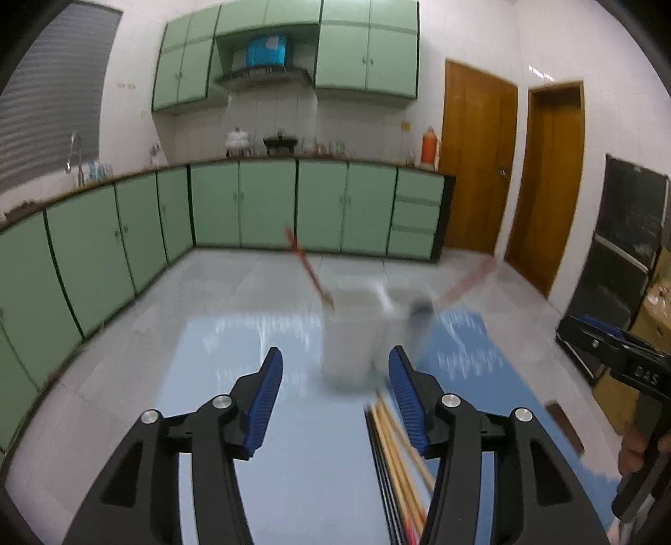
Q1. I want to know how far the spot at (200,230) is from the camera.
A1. 199 cm.

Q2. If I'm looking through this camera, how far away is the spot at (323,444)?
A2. 25 cm.

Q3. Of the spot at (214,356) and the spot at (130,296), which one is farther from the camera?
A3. The spot at (130,296).

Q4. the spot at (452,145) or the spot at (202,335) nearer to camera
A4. The spot at (202,335).

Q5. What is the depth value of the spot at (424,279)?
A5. 184 cm.

